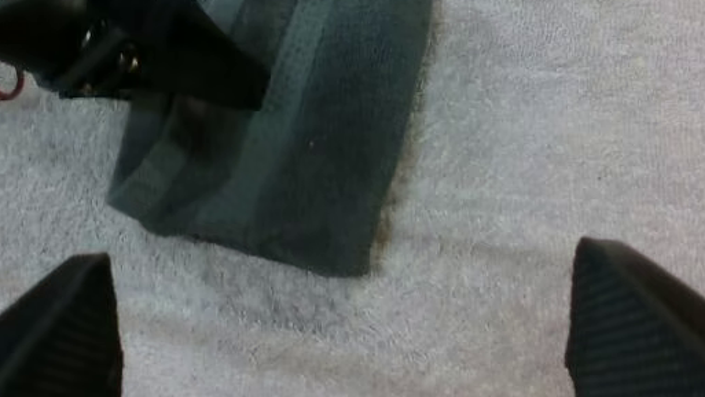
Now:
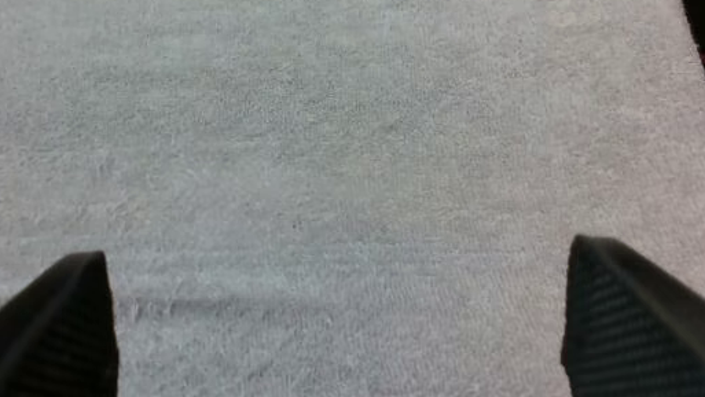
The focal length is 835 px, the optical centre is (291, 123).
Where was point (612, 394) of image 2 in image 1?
on the gripper
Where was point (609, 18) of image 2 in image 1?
out of view
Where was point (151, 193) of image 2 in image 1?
[448, 121]
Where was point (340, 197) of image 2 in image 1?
[651, 150]
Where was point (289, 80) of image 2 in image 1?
out of view
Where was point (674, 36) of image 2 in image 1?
out of view
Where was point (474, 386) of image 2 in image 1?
out of view
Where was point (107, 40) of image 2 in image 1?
out of view
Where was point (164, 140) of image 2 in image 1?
[460, 62]
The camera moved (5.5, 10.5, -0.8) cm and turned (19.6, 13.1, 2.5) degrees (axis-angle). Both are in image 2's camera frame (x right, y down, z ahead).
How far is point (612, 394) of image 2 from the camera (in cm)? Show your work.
Same point in image 1: it moves with the camera, so can't triangulate
Depth by eye ≈ 10.1 cm
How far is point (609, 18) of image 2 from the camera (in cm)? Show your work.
Same point in image 1: out of view, so can't triangulate
Depth by eye ≈ 44.1 cm
